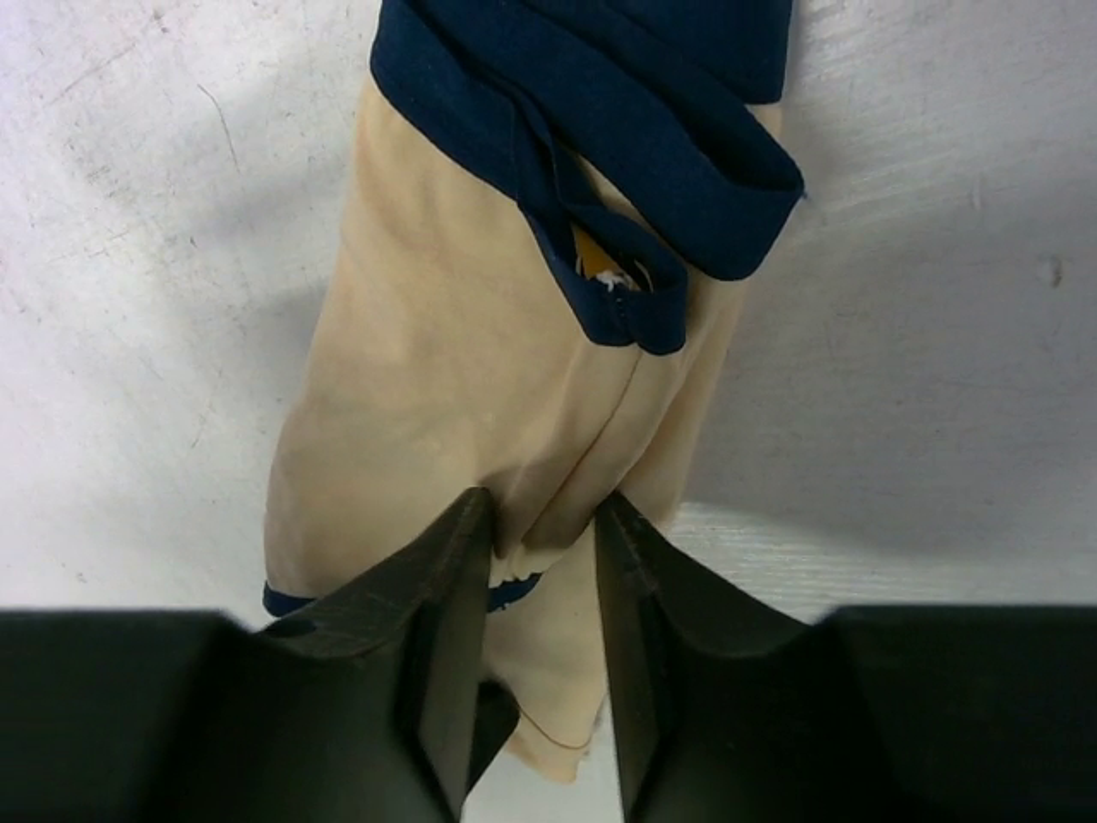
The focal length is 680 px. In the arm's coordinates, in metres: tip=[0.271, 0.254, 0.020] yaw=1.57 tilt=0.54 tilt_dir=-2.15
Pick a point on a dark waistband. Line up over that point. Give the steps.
Dark waistband: at (641, 86)
Spot straight below the gripper: (531, 494)
Error right in the picture: about 0.018 m
Error up in the picture: about 0.083 m
Picture right, in the arm's axes = (cos(yaw), sin(yaw)) = (cos(1.57), sin(1.57)) = (0.001, 1.000)
Picture up, in the arm's axes = (-sin(yaw), cos(yaw)) = (-1.000, 0.001)
Move = error right * picture right + error up * picture up = 0.018 * (0.001, 1.000) + 0.083 * (-1.000, 0.001) = (-0.083, 0.018) m
Goal = tip + move = (0.271, 0.254) + (-0.083, 0.018) = (0.188, 0.272) m
Distance to move = sqrt((-0.083)^2 + 0.018^2) = 0.085 m
Lined up to begin with (within 0.02 m)? 0.085 >= 0.02, so no
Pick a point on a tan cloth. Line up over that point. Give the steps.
Tan cloth: at (455, 378)
Spot straight below the gripper: (531, 494)
Error right in the picture: about -0.018 m
Error up in the picture: about 0.025 m
Picture right, in the arm's axes = (cos(yaw), sin(yaw)) = (cos(1.57), sin(1.57)) = (0.001, 1.000)
Picture up, in the arm's axes = (-sin(yaw), cos(yaw)) = (-1.000, 0.001)
Move = error right * picture right + error up * picture up = -0.018 * (0.001, 1.000) + 0.025 * (-1.000, 0.001) = (-0.025, -0.018) m
Goal = tip + move = (0.271, 0.254) + (-0.025, -0.018) = (0.246, 0.236) m
Distance to move = sqrt((-0.025)^2 + (-0.018)^2) = 0.031 m
Lined up to begin with (within 0.02 m)? 0.031 >= 0.02, so no
